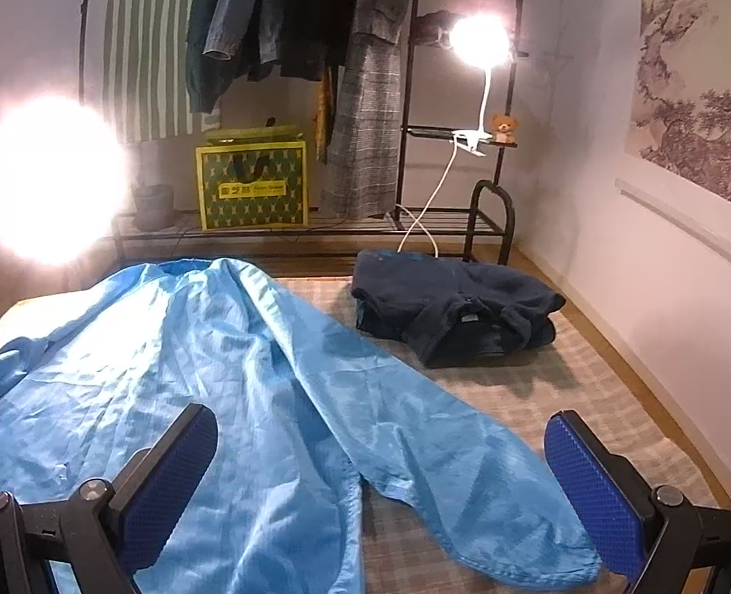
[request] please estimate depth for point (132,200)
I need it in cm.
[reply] The depth is 121.7 cm.
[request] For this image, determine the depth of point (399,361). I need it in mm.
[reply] Around 536 mm.
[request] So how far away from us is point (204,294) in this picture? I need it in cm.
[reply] Around 63.9 cm.
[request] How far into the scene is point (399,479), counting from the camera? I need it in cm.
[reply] Looks like 36.3 cm.
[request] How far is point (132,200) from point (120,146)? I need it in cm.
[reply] The distance is about 20.8 cm.
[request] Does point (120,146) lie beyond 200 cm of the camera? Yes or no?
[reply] No
